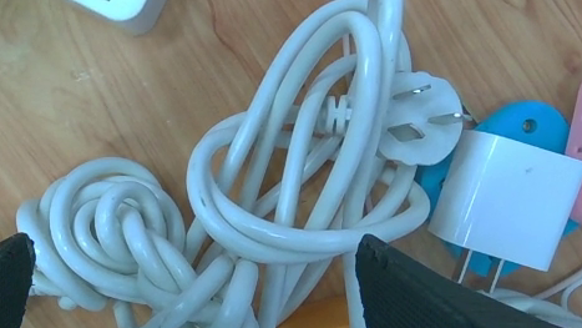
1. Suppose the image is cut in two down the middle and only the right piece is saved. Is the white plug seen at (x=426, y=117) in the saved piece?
yes
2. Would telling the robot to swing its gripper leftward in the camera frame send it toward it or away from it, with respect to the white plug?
away from it
